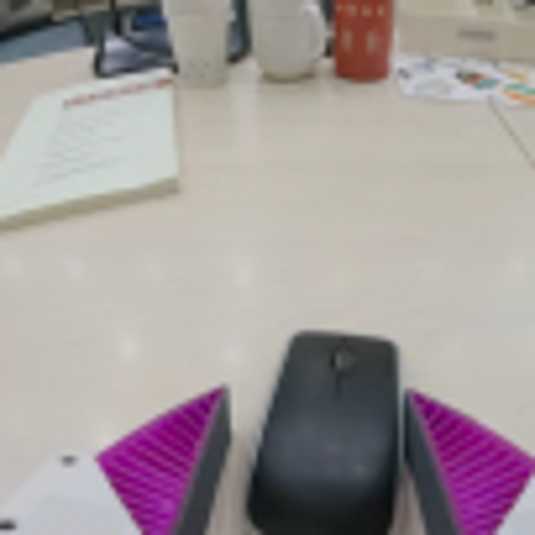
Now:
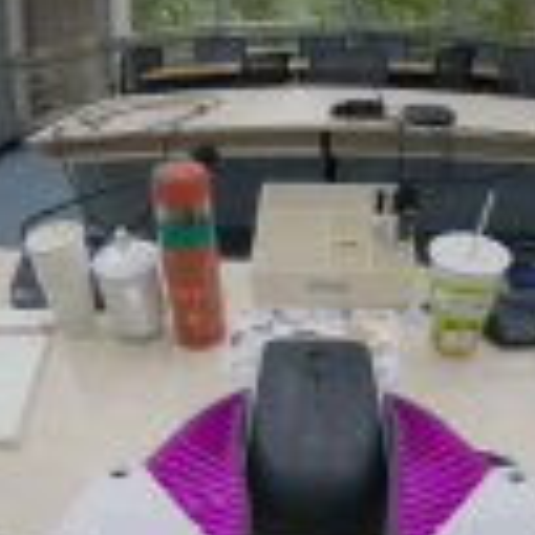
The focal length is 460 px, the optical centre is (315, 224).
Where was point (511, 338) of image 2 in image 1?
out of view
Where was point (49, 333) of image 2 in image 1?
[171, 85]
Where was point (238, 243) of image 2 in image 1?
hidden
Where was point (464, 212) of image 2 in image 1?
hidden
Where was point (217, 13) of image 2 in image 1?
out of view
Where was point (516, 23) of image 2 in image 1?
out of view
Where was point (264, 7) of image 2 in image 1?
out of view
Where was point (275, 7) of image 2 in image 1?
out of view
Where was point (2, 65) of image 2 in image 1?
out of view
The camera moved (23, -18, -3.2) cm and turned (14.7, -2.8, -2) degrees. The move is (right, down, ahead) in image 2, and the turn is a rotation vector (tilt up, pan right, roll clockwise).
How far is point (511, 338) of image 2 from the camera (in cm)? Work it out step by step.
In image 1: out of view, so can't triangulate
Depth by eye ≈ 52.7 cm
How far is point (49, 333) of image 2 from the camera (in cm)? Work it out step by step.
In image 1: (171, 85)
Lens distortion: too large to triangulate
Depth by eye ≈ 53.7 cm
